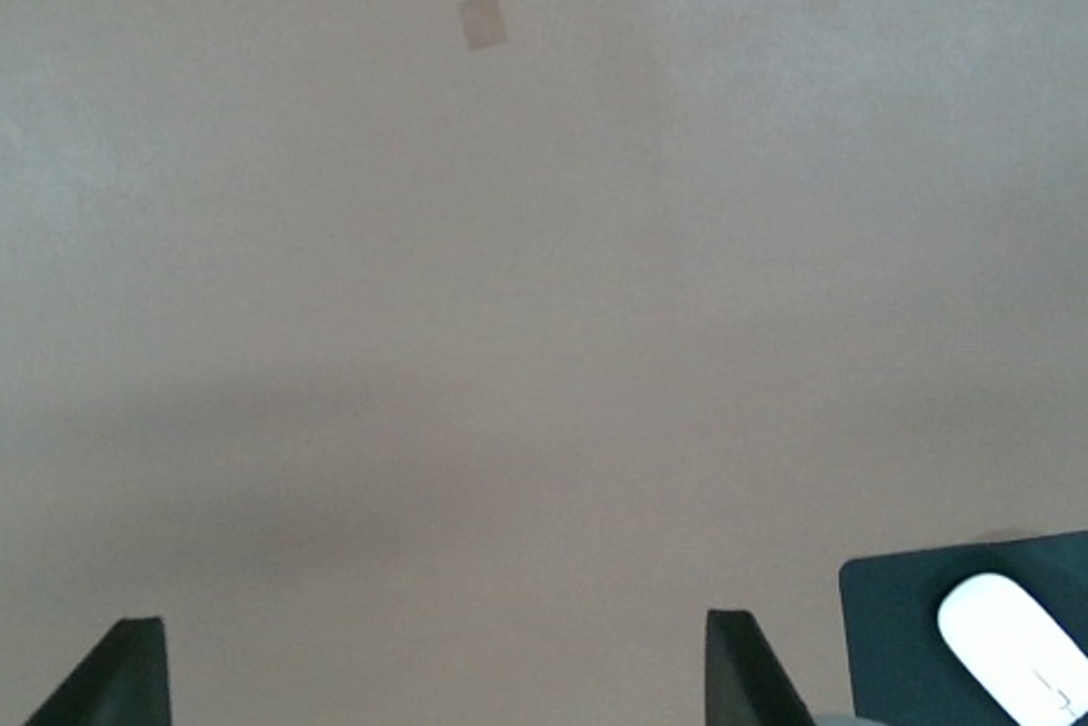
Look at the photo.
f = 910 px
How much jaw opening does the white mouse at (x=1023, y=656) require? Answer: 2.2 inches
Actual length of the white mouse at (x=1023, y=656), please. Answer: 4.2 inches
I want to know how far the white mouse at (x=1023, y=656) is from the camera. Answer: 21.1 inches
